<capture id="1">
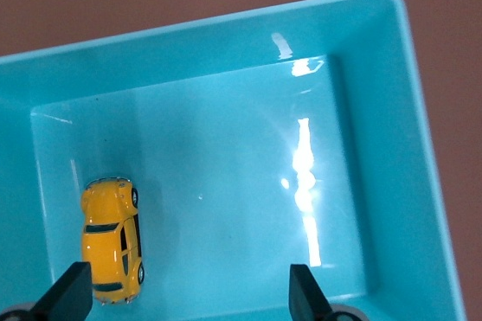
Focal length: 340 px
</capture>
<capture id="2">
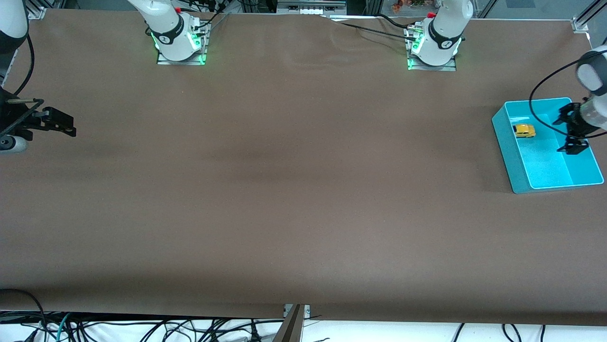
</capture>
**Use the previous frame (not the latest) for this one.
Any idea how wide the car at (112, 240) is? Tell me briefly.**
Somewhere near 0.050 metres.

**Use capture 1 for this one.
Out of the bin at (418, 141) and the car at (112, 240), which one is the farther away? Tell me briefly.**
Farther: the car

